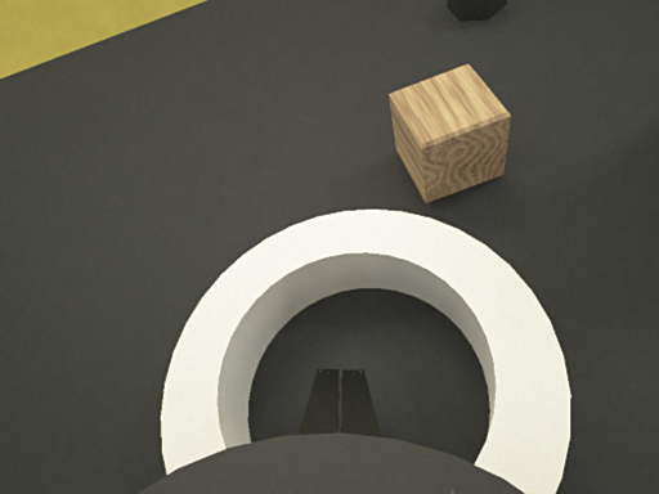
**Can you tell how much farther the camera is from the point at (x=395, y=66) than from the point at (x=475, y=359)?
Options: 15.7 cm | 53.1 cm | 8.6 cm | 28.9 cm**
8.6 cm

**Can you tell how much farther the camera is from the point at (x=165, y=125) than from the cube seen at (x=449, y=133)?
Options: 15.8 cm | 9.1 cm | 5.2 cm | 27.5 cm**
9.1 cm

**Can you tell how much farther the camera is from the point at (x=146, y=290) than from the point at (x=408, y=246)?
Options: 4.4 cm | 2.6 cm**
4.4 cm

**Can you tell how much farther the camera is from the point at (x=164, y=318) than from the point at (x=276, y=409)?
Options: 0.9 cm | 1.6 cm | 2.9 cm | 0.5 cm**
2.9 cm

